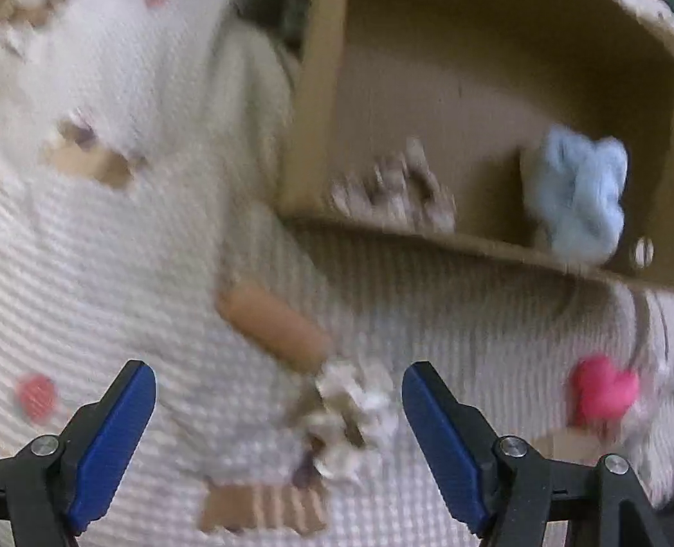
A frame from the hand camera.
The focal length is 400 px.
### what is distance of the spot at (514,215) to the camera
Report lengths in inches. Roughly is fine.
10

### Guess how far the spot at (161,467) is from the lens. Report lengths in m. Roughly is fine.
0.16

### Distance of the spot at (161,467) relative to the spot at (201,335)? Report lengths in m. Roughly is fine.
0.07

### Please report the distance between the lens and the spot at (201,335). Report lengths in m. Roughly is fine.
0.18

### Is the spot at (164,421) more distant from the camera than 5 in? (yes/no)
yes

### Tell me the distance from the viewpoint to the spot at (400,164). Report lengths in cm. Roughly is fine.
23

